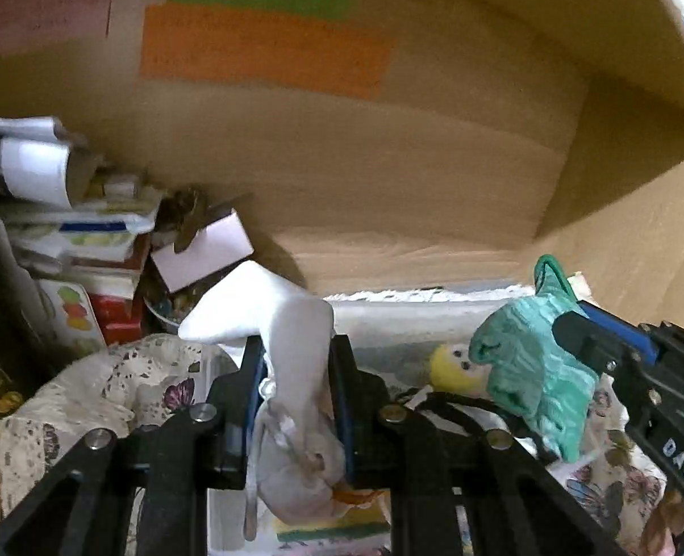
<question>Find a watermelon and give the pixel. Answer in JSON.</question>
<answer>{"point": null}</answer>
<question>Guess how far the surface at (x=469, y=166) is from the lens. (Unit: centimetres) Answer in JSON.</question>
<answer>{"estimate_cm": 30.7}</answer>
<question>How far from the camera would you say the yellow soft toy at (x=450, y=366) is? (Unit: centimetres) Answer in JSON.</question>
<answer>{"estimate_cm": 26.7}</answer>
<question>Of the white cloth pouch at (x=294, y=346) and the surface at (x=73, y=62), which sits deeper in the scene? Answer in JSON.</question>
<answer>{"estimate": "surface at (x=73, y=62)"}</answer>
